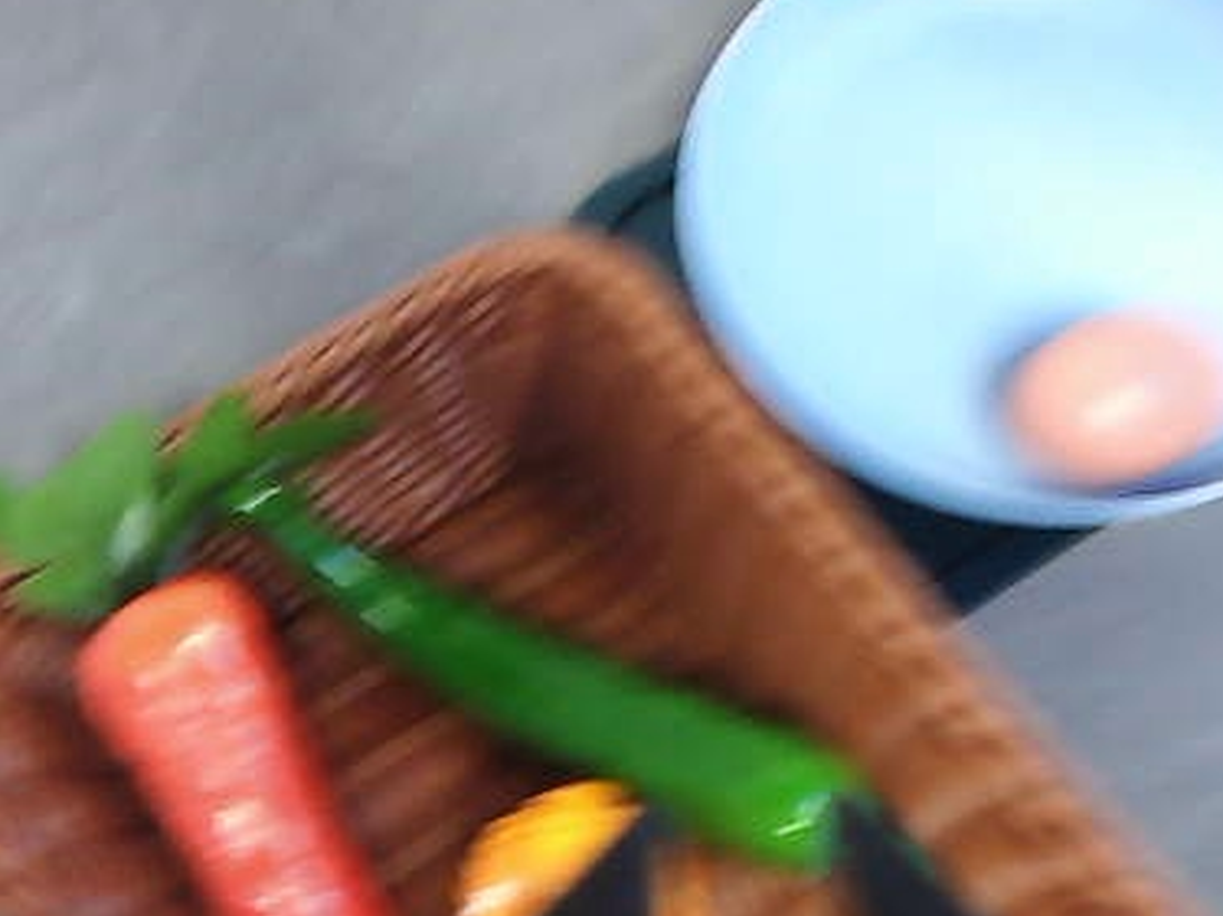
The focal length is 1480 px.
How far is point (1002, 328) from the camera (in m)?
0.429
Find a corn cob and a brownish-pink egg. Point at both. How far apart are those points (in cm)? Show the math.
Corn cob: at (537, 858), depth ≈ 31.4 cm
Brownish-pink egg: at (1116, 397), depth ≈ 37.9 cm
Offset in the image plane ≈ 17.0 cm
Depth offset = 37.9 - 31.4 = 6.5 cm
Total distance = sqrt(offset in the image plane^2 + depth offset^2) = sqrt(17.0^2 + 6.5^2) = 18.2 cm
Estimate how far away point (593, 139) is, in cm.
46.2
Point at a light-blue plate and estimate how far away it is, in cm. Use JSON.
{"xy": [1054, 116], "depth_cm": 45.8}
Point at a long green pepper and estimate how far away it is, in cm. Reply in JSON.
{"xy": [564, 691], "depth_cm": 35.1}
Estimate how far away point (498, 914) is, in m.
0.314
